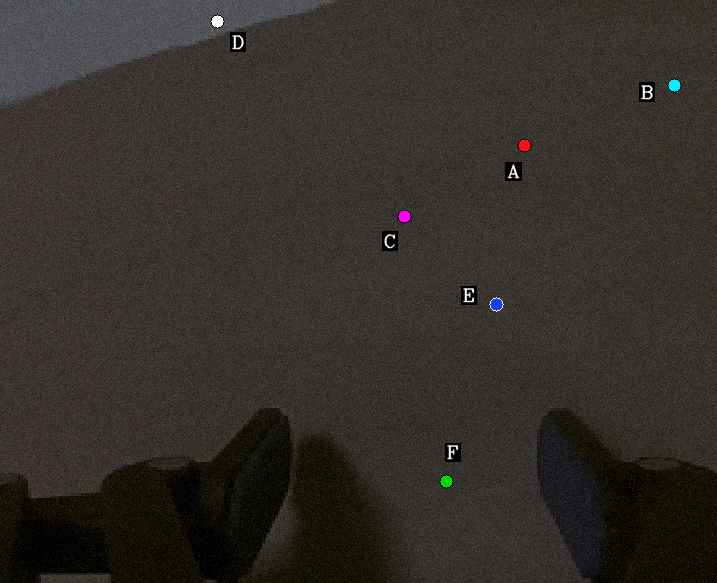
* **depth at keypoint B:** 8.1 inches
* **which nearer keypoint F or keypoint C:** keypoint F
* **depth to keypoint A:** 8.0 inches
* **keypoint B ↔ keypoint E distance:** 3.4 inches
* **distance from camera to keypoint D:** 11.5 inches
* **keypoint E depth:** 7.1 inches
